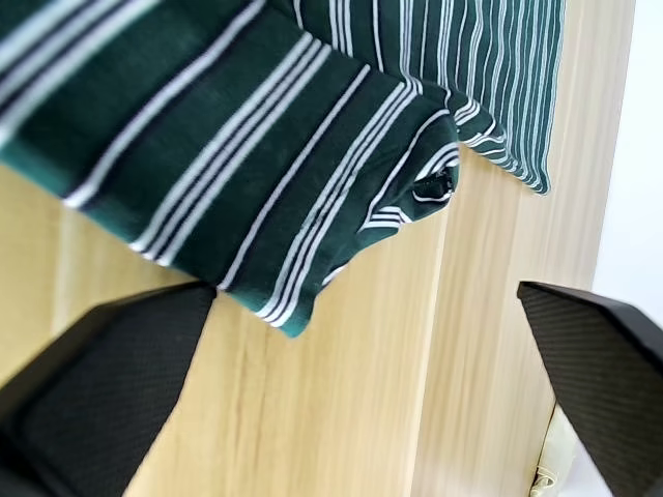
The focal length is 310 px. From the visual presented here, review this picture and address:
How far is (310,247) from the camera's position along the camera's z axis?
12.2cm

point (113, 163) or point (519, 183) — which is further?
point (519, 183)

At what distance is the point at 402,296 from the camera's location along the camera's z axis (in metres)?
0.191

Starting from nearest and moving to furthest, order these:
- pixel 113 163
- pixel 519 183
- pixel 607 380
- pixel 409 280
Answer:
pixel 607 380 → pixel 113 163 → pixel 409 280 → pixel 519 183

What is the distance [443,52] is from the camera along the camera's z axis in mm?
166

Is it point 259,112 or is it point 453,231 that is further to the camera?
point 453,231

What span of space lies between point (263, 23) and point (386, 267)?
120mm

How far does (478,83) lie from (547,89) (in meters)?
0.142

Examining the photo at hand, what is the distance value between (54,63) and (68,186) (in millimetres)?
28

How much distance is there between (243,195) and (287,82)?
0.043m

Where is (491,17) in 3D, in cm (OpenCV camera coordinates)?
(9.5, -15.8, 19.8)

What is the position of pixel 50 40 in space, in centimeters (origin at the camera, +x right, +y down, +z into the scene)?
(-6.7, -5.2, 7.0)

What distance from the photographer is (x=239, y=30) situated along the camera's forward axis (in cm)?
9.7

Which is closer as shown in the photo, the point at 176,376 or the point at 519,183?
the point at 176,376

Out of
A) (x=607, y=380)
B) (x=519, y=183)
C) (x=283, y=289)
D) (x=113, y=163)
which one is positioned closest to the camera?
(x=607, y=380)

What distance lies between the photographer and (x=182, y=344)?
7.5 cm

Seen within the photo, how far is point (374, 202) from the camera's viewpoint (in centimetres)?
13.4

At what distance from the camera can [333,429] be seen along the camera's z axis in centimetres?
16.6

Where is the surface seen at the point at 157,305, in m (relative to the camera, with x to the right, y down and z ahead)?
(-0.038, 0.008, 0.065)

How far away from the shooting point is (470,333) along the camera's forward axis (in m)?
0.263

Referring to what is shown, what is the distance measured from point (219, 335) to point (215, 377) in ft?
0.052

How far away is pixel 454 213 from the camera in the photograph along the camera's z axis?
0.215 m

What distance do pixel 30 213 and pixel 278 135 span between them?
7.3 centimetres
